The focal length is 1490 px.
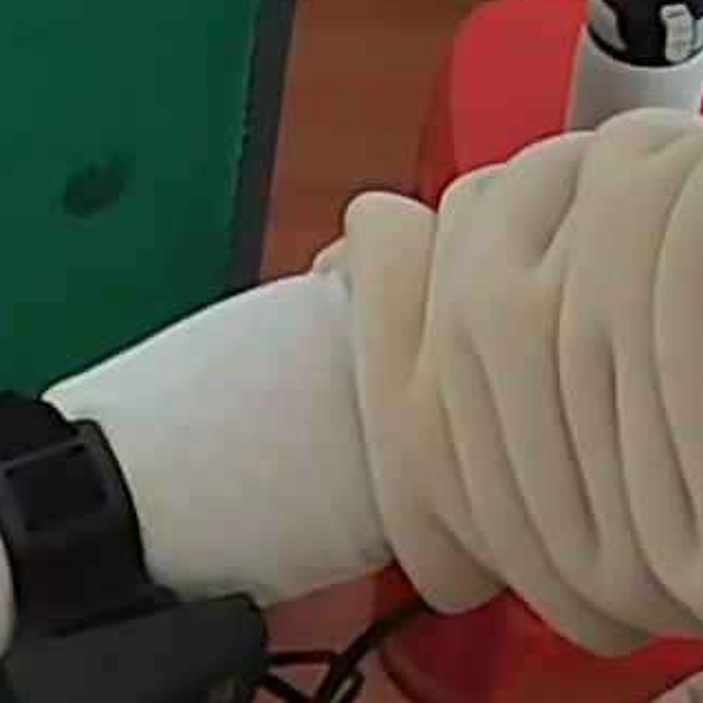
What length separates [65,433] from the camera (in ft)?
1.300

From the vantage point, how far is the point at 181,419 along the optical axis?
1.330ft

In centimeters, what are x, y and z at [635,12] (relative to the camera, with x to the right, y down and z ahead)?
(14.9, -17.9, 78.7)

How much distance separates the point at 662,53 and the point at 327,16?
0.797 m

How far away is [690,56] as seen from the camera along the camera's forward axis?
0.805 m

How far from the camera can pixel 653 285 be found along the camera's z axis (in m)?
0.342

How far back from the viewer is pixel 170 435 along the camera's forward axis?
404mm

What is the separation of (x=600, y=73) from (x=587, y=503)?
1.666 feet

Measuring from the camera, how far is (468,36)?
105.3 cm

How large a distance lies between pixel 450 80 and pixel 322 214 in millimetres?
437

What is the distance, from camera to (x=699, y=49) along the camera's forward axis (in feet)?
2.634

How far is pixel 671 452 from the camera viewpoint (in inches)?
13.61

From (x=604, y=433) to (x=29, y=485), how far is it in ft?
0.484

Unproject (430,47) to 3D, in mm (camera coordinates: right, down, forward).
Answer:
(80, -307, 1494)

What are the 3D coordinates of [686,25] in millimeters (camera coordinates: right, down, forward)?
(175, -171, 786)

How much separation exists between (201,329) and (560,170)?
0.362 ft

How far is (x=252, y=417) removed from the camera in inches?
16.02
